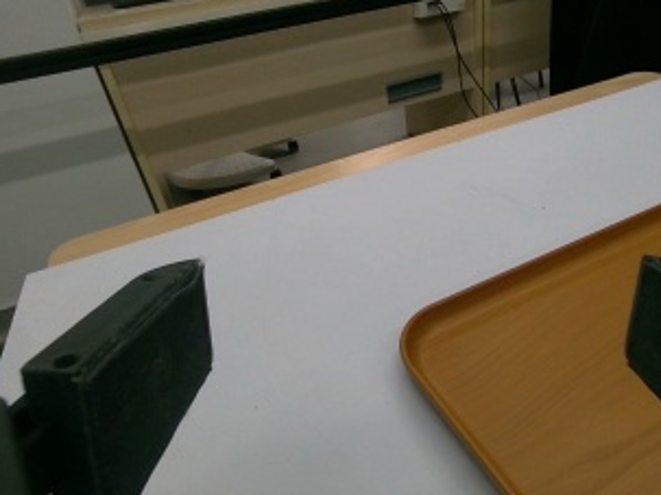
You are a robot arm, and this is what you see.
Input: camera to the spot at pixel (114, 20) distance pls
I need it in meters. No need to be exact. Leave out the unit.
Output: 1.16
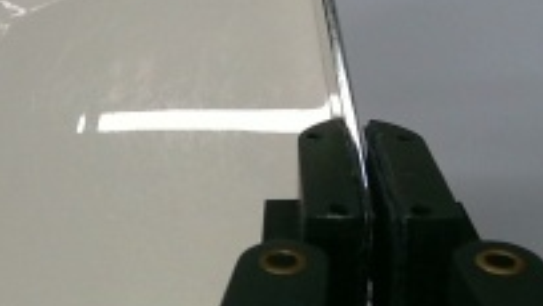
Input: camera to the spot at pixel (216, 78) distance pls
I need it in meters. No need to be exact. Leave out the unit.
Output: 0.18
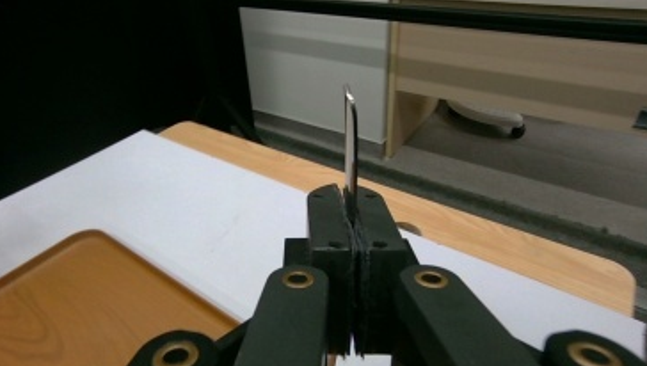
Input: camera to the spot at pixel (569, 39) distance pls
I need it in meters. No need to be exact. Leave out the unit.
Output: 1.13
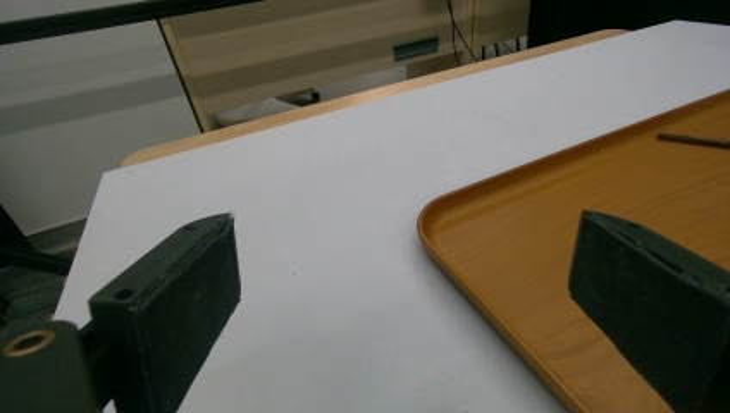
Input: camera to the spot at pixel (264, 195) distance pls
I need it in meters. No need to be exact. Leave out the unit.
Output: 0.29
